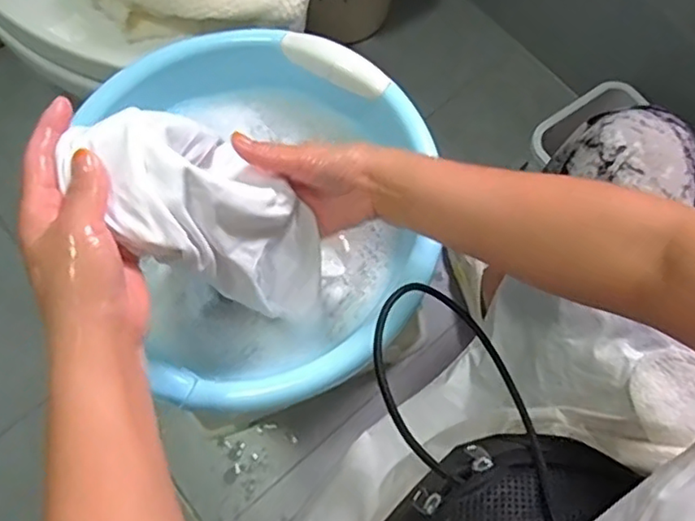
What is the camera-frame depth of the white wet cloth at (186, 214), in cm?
45.2
